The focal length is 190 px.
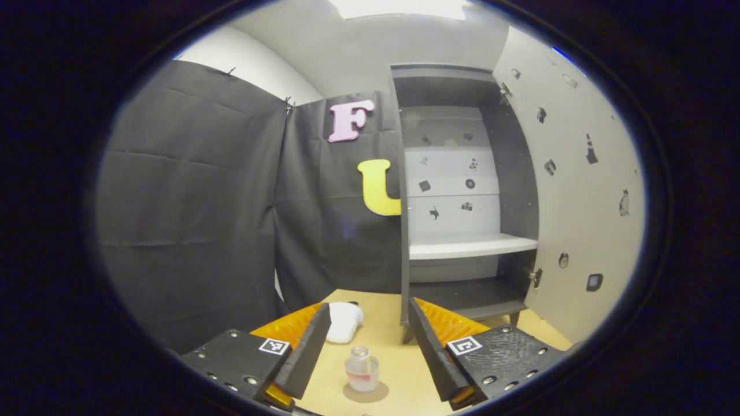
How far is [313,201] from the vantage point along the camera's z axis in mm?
1070

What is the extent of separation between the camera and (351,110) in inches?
43.56

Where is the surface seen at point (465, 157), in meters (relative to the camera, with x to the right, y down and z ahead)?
(0.392, -0.250, 0.656)

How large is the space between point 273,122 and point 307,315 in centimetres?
148.1

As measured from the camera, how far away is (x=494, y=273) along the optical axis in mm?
628

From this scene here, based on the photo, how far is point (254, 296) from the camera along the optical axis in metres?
0.82

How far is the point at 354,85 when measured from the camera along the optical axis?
2435 mm

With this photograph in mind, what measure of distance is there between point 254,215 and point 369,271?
771 mm

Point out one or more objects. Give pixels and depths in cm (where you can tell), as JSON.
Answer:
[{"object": "cabinet", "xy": [463, 190], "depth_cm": 65.9}, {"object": "white shelf", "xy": [471, 247], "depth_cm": 43.7}, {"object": "bench", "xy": [399, 392]}, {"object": "bottle", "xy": [363, 368]}, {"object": "round brown coaster", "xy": [365, 397]}]

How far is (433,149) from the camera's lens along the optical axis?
687 mm

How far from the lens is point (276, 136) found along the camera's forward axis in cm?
114.7

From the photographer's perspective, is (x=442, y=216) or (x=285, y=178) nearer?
(x=442, y=216)

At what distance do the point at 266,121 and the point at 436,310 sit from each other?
1.49m

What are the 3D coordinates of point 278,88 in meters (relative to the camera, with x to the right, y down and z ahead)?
(-1.133, -1.741, 1.616)

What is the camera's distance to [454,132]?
663 mm

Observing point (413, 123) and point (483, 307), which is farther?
point (413, 123)

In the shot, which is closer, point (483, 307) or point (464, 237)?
point (483, 307)

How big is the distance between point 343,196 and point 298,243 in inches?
17.42
